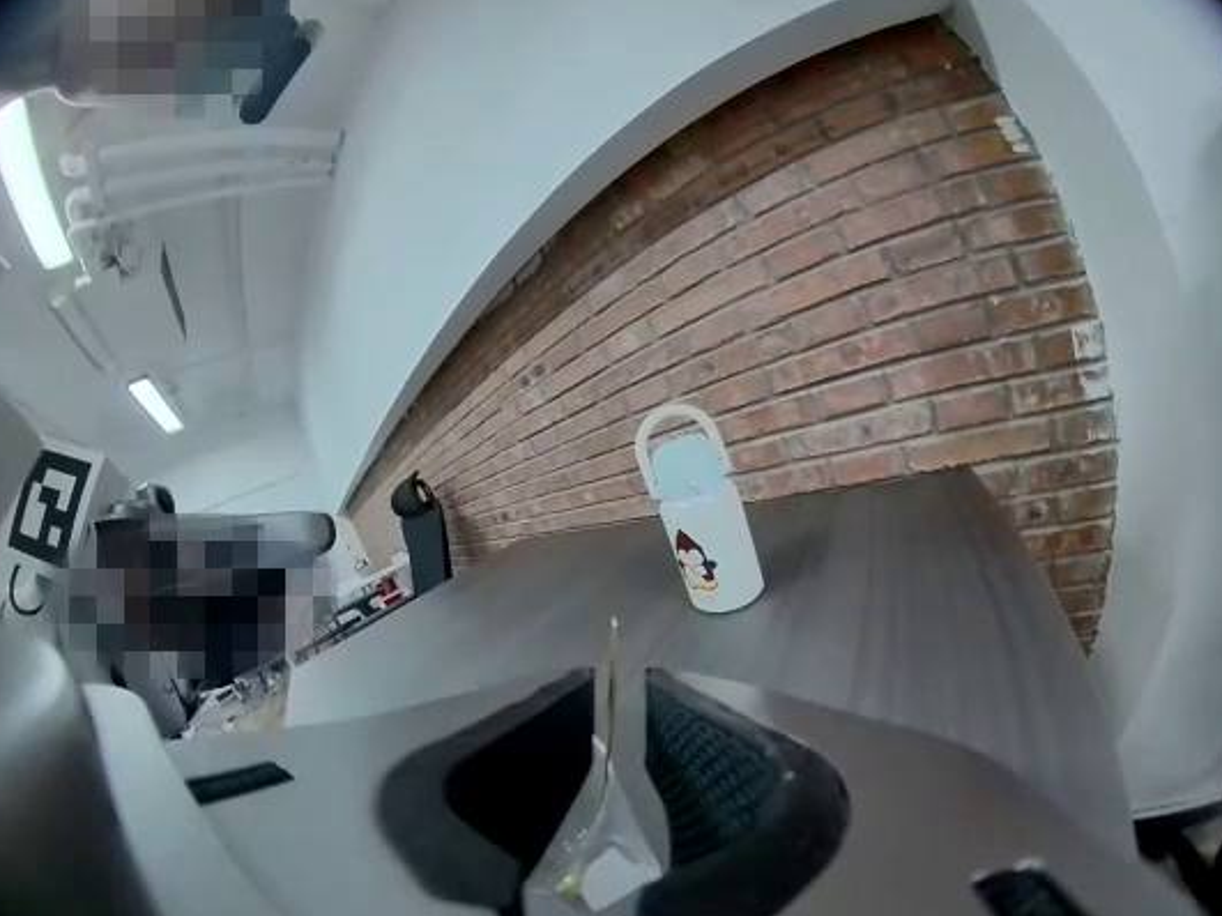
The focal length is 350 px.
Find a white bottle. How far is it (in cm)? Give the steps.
Location: (700, 505)
Opposite edges: (664, 519), (736, 495)
Apparent size = √((736 − 664)² + (519 − 495)²) = 76 px
Actual size ≈ 7.5 cm
Distance = focal length × actual size / apparent size = 350 × 7.5 / 76 = 34.5 cm
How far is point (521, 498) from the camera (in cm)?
111.1
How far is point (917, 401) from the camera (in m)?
0.420
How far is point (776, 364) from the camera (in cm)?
53.3
